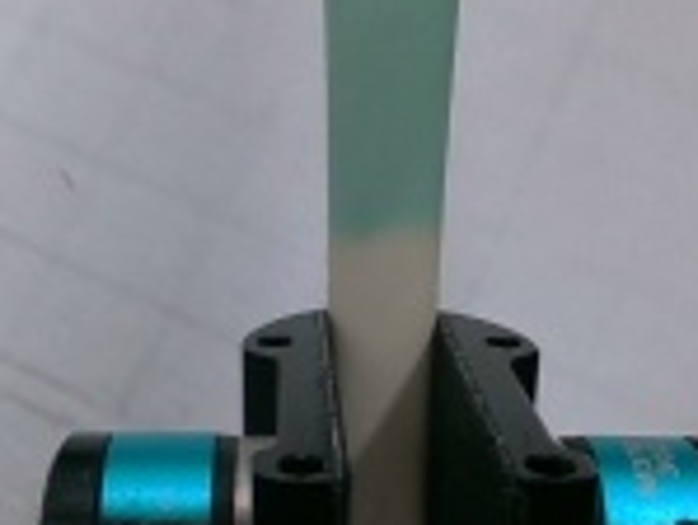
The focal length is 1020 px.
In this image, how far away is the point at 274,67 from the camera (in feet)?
0.638

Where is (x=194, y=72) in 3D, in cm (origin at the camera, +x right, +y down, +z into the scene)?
(-2.9, -3.5, 19.4)

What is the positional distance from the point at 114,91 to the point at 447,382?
0.121 meters

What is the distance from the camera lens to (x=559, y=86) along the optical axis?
197 mm

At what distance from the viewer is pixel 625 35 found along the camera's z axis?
20.0cm

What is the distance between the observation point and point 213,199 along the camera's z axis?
18.7cm

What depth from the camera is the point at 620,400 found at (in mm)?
180

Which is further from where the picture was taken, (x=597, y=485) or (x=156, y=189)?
(x=156, y=189)

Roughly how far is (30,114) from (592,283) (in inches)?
4.24

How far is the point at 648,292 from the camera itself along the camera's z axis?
186mm

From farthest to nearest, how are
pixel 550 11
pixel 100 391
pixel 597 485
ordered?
pixel 550 11 → pixel 100 391 → pixel 597 485

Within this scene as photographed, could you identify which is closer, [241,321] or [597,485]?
[597,485]

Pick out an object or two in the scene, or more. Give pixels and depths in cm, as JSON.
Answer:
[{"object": "utensil", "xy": [391, 72], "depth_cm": 8.8}]

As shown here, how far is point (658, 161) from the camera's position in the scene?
0.634 feet

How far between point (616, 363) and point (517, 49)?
62 millimetres

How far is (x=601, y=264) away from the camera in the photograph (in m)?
0.187

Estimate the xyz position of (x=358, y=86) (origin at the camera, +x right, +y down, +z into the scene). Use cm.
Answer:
(0.1, -1.5, 8.8)
